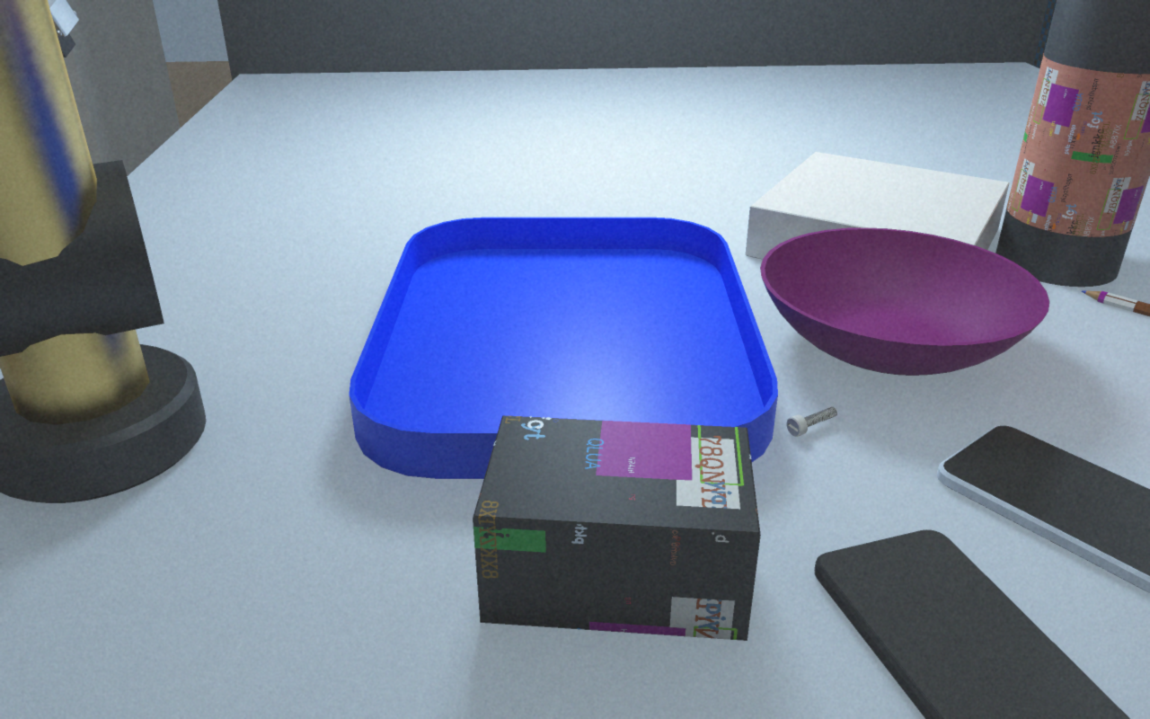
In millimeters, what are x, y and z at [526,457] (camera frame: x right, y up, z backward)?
(-21, -42, -403)

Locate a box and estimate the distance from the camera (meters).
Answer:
(618, 528), 0.364 meters

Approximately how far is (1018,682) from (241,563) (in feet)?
1.103

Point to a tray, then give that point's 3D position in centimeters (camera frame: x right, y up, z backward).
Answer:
(556, 337), at (-1.2, 1.5, -61.5)

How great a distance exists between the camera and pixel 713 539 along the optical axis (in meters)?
0.363

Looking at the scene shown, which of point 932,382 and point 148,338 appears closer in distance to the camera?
point 932,382

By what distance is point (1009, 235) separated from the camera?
0.710m

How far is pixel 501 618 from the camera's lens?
15.54 inches

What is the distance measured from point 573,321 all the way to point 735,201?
0.284 m

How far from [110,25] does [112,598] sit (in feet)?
5.244

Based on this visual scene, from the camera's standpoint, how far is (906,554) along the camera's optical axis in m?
0.423

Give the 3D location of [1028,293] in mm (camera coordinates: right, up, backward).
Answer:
(288, 42, -588)

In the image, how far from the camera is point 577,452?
406 mm

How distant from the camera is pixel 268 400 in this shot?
55.3 centimetres

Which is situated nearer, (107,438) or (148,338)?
(107,438)

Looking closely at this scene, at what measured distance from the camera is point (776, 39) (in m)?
1.310

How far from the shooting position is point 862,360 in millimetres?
549

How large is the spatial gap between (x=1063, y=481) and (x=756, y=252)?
0.318 meters

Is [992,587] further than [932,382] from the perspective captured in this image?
No
